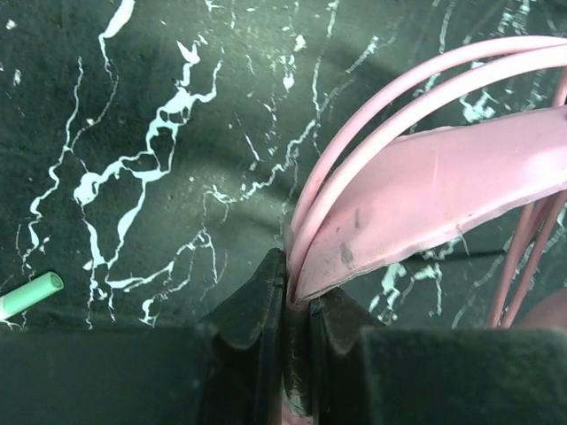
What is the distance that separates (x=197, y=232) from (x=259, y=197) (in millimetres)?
46

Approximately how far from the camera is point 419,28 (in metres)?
0.233

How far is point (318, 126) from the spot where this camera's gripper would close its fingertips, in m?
0.119

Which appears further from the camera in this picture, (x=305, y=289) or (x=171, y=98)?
(x=171, y=98)

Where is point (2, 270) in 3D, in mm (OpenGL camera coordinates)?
(-164, -34, -229)

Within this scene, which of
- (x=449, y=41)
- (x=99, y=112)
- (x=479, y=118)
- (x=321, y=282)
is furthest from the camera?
(x=479, y=118)

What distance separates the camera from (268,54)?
0.219 m

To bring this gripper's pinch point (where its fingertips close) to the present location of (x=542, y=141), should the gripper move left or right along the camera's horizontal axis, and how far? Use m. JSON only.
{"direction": "right", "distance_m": 0.066}

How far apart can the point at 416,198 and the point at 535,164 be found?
0.032m

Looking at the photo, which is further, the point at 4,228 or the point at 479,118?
the point at 479,118

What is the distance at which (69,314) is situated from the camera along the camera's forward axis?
0.249 m

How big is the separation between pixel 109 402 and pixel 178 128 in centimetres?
20.8

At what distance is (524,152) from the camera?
0.101 meters

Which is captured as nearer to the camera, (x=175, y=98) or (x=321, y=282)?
(x=321, y=282)

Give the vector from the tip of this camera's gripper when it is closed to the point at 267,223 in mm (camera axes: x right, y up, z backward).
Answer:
(-16, 12, -108)

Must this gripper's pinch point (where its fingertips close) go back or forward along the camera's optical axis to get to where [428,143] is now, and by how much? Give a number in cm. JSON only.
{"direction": "back", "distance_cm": 3.6}

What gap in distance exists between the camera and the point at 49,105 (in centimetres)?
20.5

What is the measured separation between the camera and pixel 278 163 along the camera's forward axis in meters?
0.244

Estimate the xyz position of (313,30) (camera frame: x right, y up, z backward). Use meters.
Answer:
(0.017, 0.105, -0.220)

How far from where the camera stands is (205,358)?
3.5 cm

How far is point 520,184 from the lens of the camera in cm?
9.5

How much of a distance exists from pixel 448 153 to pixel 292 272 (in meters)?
0.056

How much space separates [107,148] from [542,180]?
0.208 m

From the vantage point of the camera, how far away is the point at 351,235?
103 mm

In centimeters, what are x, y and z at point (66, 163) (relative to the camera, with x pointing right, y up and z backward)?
(-12.0, 2.7, -21.7)

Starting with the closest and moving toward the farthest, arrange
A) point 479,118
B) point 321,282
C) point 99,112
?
point 321,282
point 99,112
point 479,118

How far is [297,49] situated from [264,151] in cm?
6.3
